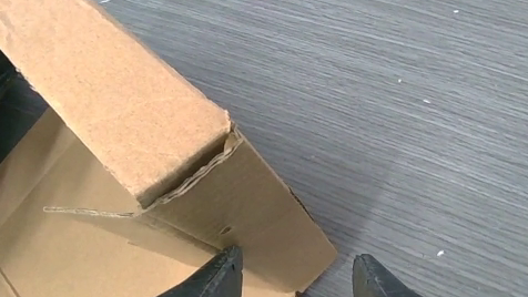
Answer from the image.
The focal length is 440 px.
With respect to the gripper tips, the lateral displacement of the box at column 135, row 178 is 37 mm to the left.
In this image, the depth of the box at column 135, row 178 is roughly 102 mm.
